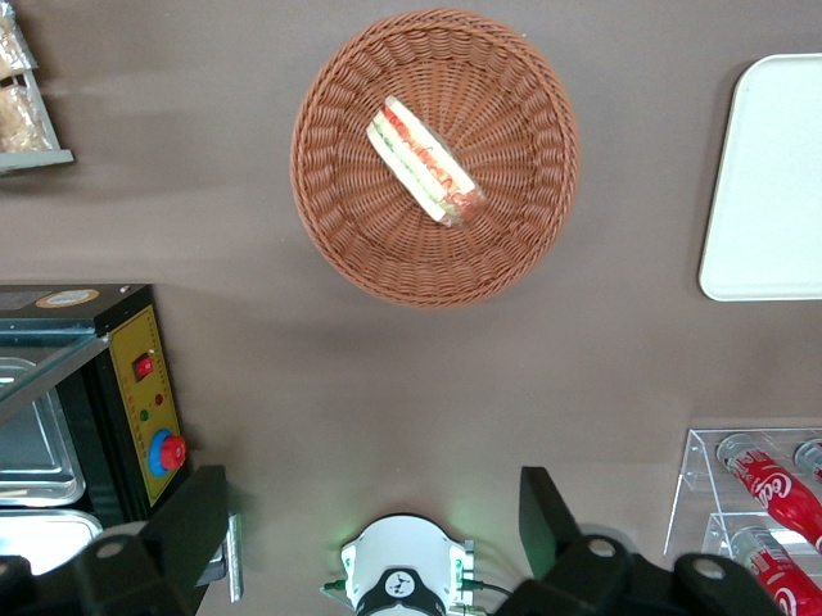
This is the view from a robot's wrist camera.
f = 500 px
(1) From the wrist camera, does the round reddish-brown basket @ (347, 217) show up left or right of the gripper?
Solution: left
(2) In order to align with the sandwich, should the arm translate left or right?
Solution: right
(3) From the hand camera, give the sandwich's vertical offset from the gripper centerline. Give it in m. Count up as positive.
Solution: 0.145
(4) How far does the hand have to reach forward to get level with the sandwich (m)?
Solution: 0.329
(5) Given the gripper's current pointing direction, how far ahead of the fingertips is the round reddish-brown basket (m)?
Solution: 0.427
